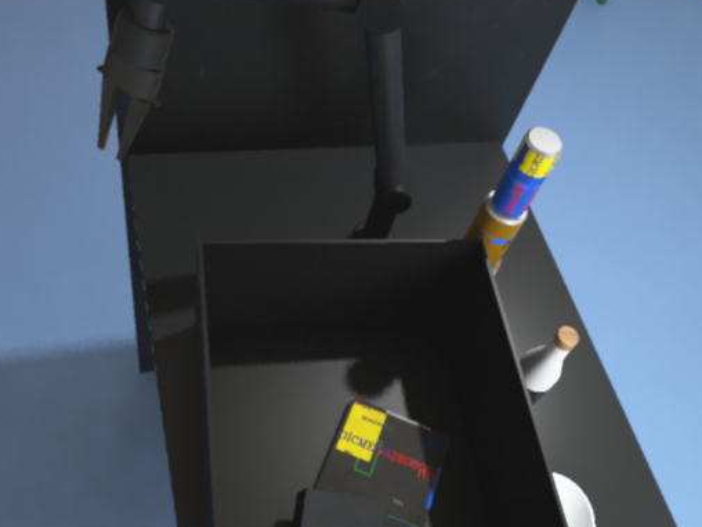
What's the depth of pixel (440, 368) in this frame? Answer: 116.8 centimeters
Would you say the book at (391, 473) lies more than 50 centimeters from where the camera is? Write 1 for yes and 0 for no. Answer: 1
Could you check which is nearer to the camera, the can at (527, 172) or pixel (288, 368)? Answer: the can at (527, 172)
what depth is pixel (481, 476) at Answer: 105.5 centimeters
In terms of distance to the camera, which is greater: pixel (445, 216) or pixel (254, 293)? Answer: pixel (445, 216)
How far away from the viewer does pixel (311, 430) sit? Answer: 106.8 centimeters
